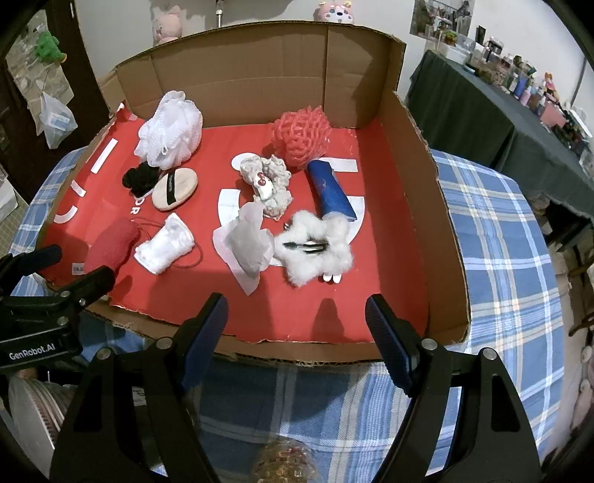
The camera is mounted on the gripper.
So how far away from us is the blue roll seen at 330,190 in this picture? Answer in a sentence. In camera coordinates, the blue roll seen at 330,190 has a depth of 7.6 inches.
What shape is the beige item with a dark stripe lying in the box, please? A flattened oval.
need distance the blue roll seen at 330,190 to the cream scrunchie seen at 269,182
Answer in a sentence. The straight-line distance between the blue roll seen at 330,190 and the cream scrunchie seen at 269,182 is 2.1 inches.
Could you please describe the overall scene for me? A shallow, open cardboard box with a bright lining holds an assortment of small soft items and other bits and pieces, and it rests on a table covered with a patterned cloth. Black gripper parts reach in from the bottom and left of the view. In the background, a second table with a dark cover is crowded with bottles and other small items.
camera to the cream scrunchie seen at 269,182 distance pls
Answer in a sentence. The cream scrunchie seen at 269,182 sits 7.0 inches from the camera.
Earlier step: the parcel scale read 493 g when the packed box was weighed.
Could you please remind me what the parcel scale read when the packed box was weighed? The parcel scale read 493 g.
